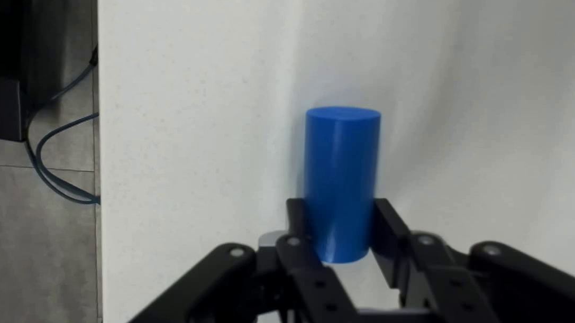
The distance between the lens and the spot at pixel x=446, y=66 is 6.7 inches.
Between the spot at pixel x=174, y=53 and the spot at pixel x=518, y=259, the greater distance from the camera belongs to the spot at pixel x=174, y=53.
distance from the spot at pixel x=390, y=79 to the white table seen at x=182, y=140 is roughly 3.6 inches
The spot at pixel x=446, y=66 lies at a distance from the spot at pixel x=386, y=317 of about 4.6 inches.
